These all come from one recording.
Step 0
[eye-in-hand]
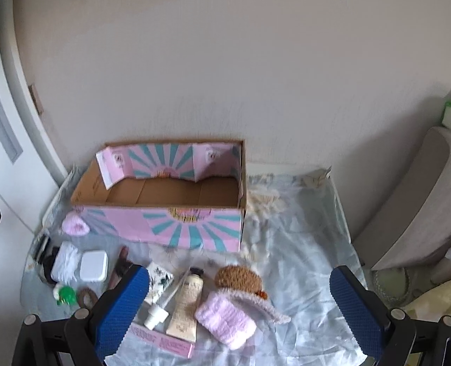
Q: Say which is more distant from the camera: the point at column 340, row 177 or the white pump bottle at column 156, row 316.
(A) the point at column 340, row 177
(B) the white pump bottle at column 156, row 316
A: (A) the point at column 340, row 177
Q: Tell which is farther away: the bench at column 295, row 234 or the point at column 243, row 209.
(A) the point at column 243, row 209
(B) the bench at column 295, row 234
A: (B) the bench at column 295, row 234
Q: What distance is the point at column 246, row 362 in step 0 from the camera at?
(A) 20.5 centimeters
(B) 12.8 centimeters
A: (A) 20.5 centimeters
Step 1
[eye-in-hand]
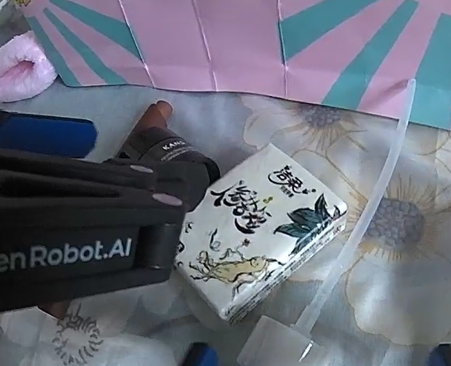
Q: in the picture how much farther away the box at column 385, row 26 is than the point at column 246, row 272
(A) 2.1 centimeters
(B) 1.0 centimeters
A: (A) 2.1 centimeters
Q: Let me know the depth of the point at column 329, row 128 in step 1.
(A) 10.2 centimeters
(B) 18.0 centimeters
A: (B) 18.0 centimeters
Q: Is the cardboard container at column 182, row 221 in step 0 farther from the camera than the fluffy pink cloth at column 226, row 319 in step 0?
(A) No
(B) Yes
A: (B) Yes
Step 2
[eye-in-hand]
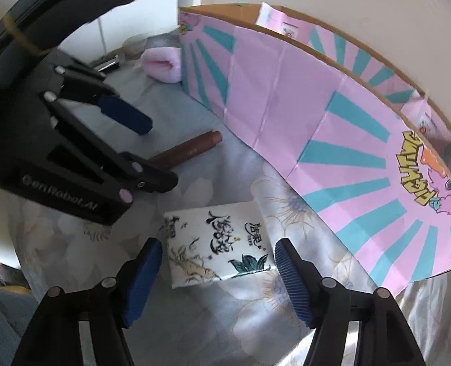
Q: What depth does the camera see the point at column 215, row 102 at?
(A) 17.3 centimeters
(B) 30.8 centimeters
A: (A) 17.3 centimeters
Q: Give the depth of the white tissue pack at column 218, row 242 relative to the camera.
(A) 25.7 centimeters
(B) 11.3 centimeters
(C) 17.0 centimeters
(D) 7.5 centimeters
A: (B) 11.3 centimeters
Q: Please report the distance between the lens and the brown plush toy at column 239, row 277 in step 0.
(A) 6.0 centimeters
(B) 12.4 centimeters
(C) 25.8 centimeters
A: (C) 25.8 centimeters
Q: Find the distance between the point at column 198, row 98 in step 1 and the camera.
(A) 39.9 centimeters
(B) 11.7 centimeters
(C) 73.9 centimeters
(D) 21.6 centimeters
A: (D) 21.6 centimeters
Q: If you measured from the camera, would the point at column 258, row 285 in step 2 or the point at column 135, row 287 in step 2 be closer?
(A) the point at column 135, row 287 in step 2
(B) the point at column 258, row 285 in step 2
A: (A) the point at column 135, row 287 in step 2
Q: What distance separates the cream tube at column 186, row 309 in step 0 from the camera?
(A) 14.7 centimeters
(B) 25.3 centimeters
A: (B) 25.3 centimeters
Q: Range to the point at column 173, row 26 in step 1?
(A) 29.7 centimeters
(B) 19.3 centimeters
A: (B) 19.3 centimeters
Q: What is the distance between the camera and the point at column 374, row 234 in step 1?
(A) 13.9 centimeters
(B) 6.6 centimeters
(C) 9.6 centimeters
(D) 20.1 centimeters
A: (A) 13.9 centimeters
